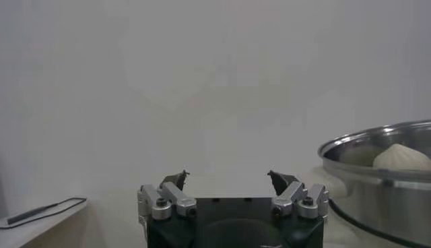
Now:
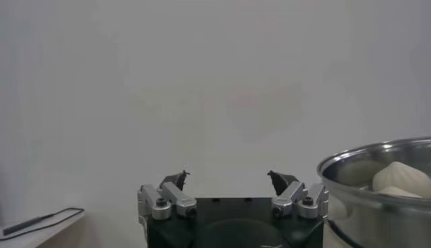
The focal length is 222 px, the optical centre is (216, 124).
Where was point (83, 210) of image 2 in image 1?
[86, 200]
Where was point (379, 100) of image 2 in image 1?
[380, 86]
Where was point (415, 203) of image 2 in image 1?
[415, 176]
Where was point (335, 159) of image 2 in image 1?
[335, 143]
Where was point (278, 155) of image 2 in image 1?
[279, 142]
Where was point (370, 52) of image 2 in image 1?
[371, 38]
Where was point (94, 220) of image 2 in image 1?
[97, 209]
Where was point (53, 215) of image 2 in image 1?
[57, 204]
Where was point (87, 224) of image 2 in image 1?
[91, 213]
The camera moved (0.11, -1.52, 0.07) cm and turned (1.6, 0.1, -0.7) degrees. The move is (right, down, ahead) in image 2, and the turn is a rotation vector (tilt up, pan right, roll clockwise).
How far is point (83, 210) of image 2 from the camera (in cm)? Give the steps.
Match in image 1: (86, 200)
Lens distortion: small
Without the rotation = (86, 200) rotated by (-1.6, -0.1, 0.7) degrees = (83, 205)
Disparity in y = 205 - 210 = -5 px, too small to triangulate
Estimated depth ≈ 65.3 cm
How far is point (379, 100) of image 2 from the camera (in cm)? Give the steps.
Match in image 1: (380, 86)
Lens distortion: small
Without the rotation = (380, 86) rotated by (-1.6, -0.1, 0.7) degrees = (379, 94)
Disparity in y = 94 - 100 = -6 px, too small to triangulate
Estimated depth ≈ 60.7 cm
